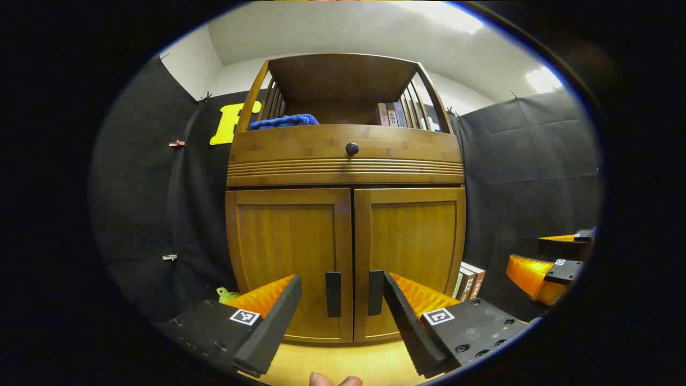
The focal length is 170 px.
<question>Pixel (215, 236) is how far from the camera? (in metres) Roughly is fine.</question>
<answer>About 0.67 m.</answer>
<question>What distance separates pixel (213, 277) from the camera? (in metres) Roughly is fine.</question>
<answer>About 0.64 m.</answer>
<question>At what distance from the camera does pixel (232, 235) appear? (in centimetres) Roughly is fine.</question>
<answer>Looks like 33 cm.</answer>
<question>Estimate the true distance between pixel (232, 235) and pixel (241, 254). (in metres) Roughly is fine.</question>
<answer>0.06 m</answer>
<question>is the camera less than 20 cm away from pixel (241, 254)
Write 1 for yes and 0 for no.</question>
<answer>0</answer>
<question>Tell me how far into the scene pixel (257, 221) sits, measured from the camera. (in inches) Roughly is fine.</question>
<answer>Maybe 13 in.</answer>
